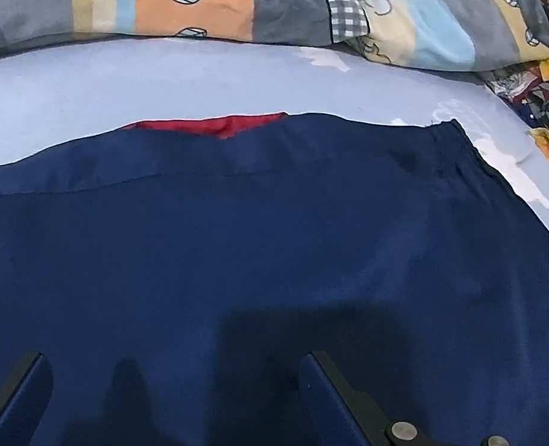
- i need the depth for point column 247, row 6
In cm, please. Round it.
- Roughly 47 centimetres from the viewpoint.
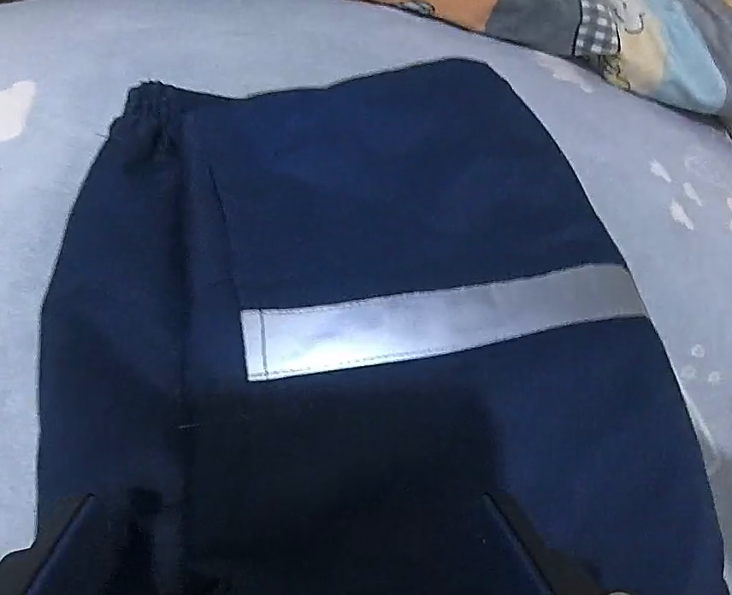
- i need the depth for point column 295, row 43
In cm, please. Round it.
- Roughly 42 centimetres from the viewpoint.
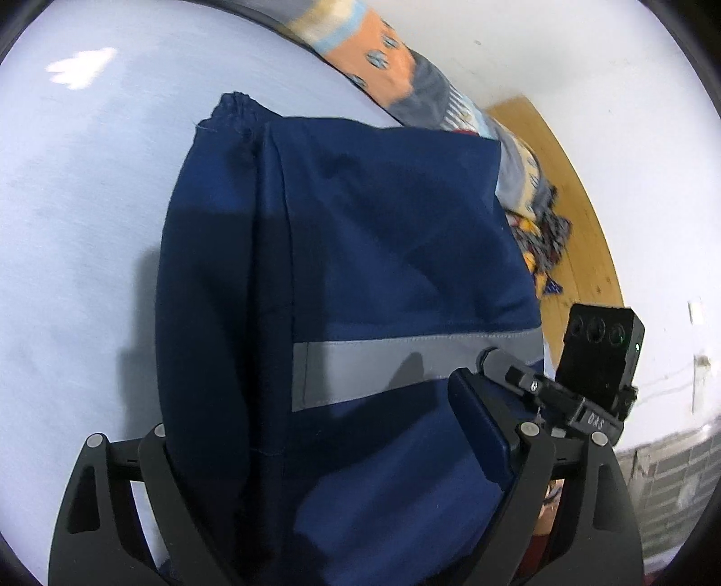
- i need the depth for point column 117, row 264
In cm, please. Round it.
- Roughly 13 centimetres from the viewpoint.
